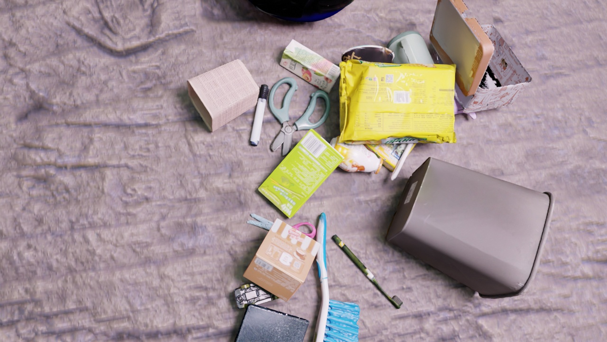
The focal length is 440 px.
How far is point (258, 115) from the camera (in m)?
0.870
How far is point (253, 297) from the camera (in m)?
0.772
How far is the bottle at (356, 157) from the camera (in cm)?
86.3
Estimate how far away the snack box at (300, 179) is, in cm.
82.8
